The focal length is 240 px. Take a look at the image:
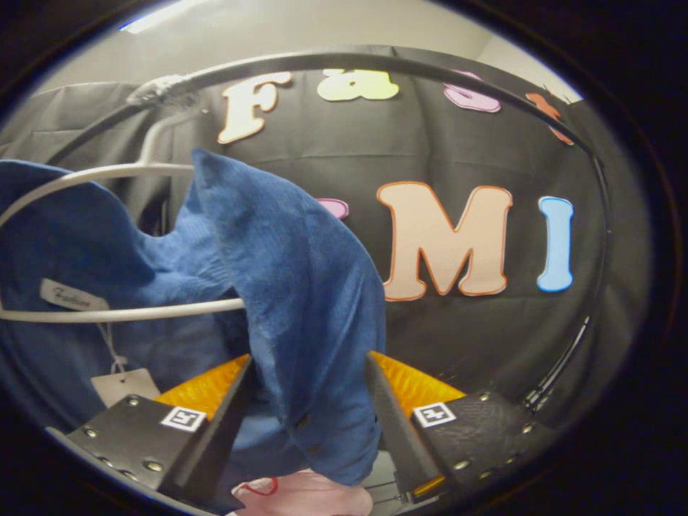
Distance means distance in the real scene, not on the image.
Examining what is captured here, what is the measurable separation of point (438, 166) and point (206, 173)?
53.4 centimetres

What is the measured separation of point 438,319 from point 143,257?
60.1 centimetres

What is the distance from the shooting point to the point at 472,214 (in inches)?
19.18

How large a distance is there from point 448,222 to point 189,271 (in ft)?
1.707

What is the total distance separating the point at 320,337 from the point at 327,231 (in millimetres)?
101

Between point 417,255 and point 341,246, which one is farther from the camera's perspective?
point 417,255

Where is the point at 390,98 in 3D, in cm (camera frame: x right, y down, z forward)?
(15.6, -50.5, 48.8)

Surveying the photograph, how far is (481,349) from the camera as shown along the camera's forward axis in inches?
20.57

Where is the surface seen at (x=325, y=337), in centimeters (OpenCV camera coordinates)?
(-1.4, 7.7, 18.5)

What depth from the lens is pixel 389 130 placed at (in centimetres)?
50.0

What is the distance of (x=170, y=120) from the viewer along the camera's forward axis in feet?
0.293

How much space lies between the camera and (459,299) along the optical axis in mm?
524

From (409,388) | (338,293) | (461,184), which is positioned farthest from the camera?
(461,184)

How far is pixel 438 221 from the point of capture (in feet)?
1.656

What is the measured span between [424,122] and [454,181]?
0.198m

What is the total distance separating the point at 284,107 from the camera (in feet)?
1.777

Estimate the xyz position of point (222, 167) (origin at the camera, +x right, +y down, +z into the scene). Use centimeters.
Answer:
(-7.4, -6.7, 12.1)

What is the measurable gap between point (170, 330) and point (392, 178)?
1.757 ft

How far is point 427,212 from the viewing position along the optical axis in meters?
0.506

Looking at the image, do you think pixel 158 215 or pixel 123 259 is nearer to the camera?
pixel 123 259

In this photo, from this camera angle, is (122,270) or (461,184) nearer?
(122,270)

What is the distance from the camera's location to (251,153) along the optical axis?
57.1 cm

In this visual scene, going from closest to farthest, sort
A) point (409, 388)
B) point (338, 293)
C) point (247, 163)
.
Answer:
point (409, 388) → point (338, 293) → point (247, 163)
